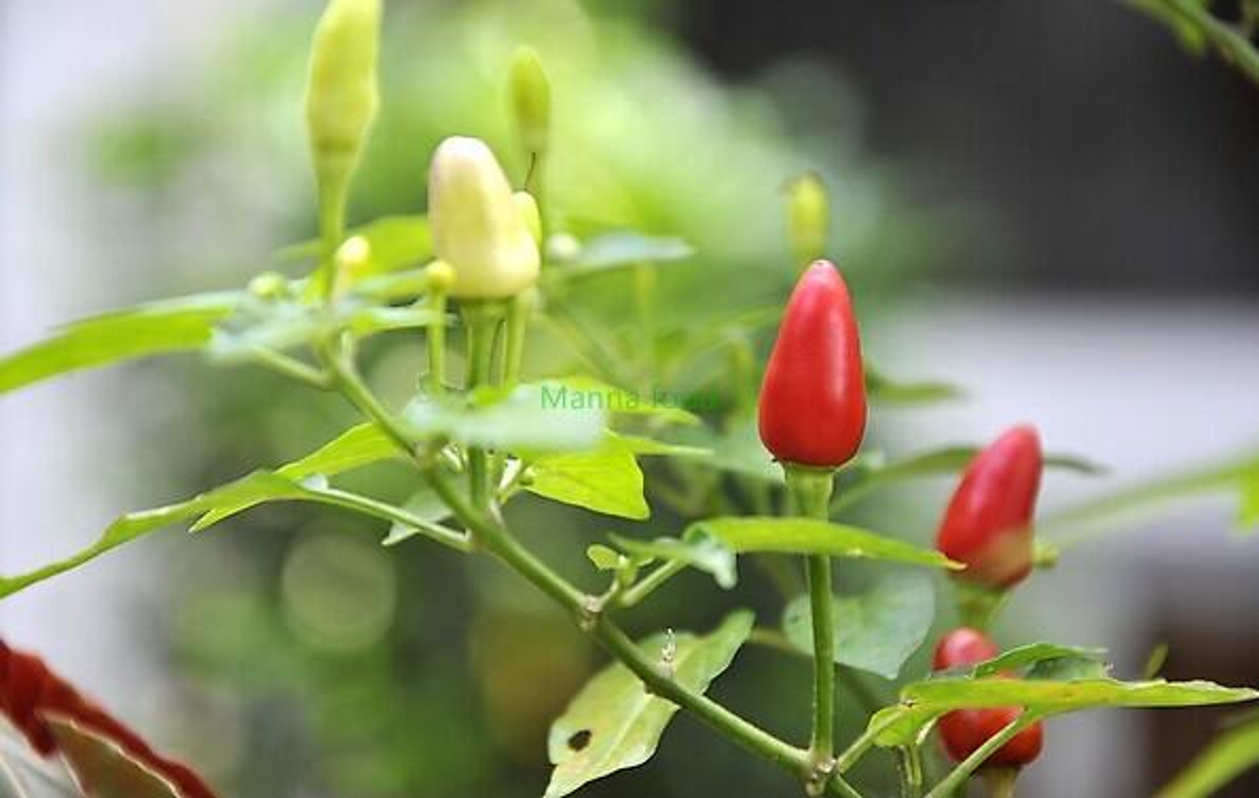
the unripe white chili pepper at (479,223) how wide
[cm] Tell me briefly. Edge to edge, the unripe white chili pepper at (479,223) spans 1.2 centimeters.
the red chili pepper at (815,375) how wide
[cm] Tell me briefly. Edge to edge, the red chili pepper at (815,375) spans 1.2 centimeters.
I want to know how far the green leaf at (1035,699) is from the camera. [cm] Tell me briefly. The green leaf at (1035,699) has a depth from the camera of 36.8 centimeters.
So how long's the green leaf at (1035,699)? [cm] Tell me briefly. The physical length of the green leaf at (1035,699) comes to roughly 4.7 centimeters.
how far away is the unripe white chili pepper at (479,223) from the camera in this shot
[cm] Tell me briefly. Measured from the camera, the unripe white chili pepper at (479,223) is 35.6 centimeters away.
